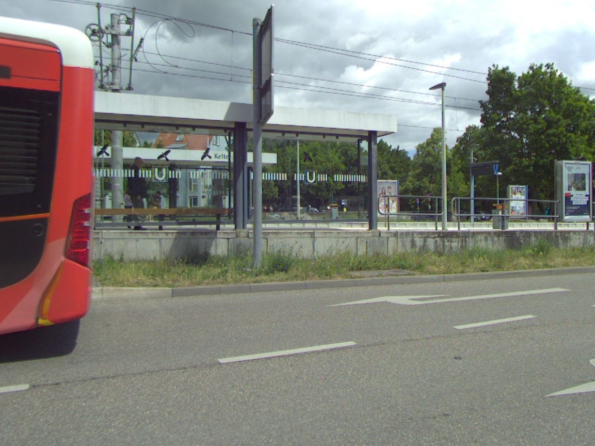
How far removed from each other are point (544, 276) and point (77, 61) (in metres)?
9.33

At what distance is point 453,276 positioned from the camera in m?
9.57

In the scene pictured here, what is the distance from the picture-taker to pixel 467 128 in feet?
256

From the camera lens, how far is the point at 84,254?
14.9ft

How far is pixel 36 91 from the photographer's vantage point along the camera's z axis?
4.16 metres

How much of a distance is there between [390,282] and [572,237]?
9529 millimetres

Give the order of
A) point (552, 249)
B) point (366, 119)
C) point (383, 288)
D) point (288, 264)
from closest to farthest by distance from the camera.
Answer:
1. point (383, 288)
2. point (288, 264)
3. point (366, 119)
4. point (552, 249)

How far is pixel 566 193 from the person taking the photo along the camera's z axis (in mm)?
15102

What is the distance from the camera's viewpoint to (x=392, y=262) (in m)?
10.6

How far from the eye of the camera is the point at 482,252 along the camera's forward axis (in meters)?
10.9

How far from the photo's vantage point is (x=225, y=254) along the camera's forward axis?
1053 centimetres

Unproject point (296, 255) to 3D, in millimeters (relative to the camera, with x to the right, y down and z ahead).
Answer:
(-22, 730, 11298)

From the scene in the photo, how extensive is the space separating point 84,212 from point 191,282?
3.50 meters

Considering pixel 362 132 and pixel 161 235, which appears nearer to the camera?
pixel 161 235

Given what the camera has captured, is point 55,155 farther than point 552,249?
No

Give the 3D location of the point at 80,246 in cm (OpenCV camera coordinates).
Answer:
(-203, 21, 449)

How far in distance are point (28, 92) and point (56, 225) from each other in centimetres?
114

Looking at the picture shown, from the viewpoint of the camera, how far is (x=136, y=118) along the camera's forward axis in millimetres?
10694

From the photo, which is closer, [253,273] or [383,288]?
[383,288]

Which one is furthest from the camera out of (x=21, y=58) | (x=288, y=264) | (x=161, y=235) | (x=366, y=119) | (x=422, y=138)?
(x=422, y=138)

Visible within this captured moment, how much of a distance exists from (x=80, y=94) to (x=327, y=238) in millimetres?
8090

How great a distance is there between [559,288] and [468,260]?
2396 millimetres

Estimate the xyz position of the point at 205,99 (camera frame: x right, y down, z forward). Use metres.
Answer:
(-2.03, -2.63, 10.42)
